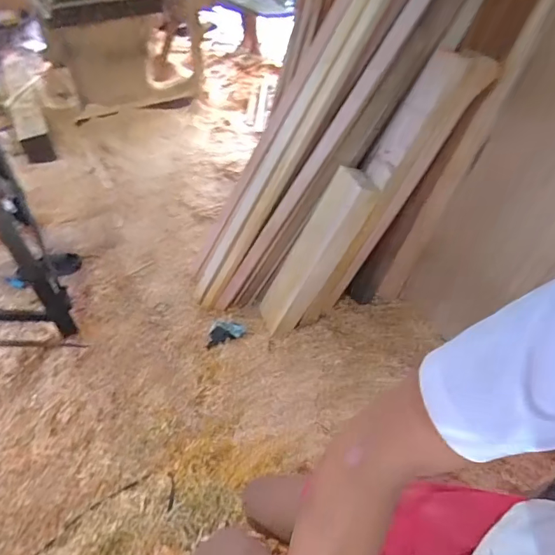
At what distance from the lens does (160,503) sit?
3.508 ft

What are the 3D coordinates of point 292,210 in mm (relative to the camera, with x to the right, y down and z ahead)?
(61, -272, 1737)

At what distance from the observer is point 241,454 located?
1.19 m

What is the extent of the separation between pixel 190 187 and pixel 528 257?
68.06 inches

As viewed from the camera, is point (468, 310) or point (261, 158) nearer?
point (468, 310)

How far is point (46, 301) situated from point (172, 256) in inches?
24.46

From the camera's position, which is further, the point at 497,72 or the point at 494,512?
the point at 497,72

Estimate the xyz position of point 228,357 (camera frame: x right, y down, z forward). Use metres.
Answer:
(-0.178, 0.288, 1.548)

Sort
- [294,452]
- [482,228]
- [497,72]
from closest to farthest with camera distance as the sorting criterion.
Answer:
[294,452], [497,72], [482,228]

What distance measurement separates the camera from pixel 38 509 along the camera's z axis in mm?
1150

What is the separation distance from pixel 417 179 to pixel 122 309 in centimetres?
125.1

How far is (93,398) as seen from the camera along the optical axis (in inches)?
57.36

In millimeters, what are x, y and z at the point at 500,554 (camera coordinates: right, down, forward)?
(241, 300, 464)

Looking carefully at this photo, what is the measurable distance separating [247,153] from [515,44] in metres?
1.72

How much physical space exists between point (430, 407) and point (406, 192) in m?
1.29

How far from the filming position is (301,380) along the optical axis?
57.53 inches

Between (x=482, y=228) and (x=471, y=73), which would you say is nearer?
(x=471, y=73)

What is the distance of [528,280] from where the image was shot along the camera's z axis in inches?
60.14

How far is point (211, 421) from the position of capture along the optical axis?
4.347ft

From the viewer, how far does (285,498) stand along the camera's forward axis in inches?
29.21

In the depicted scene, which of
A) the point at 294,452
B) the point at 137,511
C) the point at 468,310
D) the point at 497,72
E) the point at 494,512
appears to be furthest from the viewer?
the point at 468,310

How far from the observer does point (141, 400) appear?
4.785 feet

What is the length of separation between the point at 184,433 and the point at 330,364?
1.831ft
